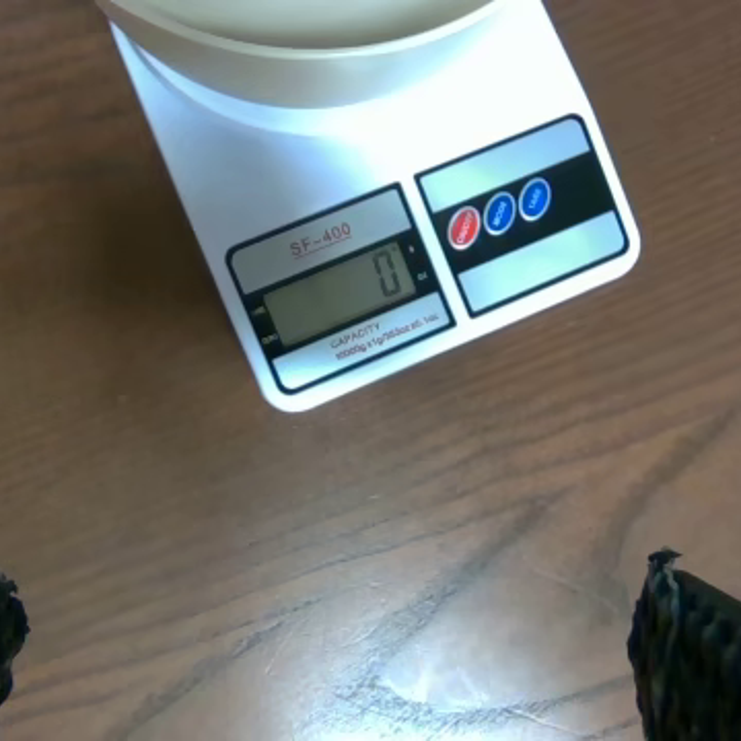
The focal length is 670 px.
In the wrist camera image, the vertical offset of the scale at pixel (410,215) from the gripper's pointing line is eighteen millimetres up.
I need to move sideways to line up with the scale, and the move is twenty-nine millimetres to the right.
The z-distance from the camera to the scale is two hundred thirty-seven millimetres.
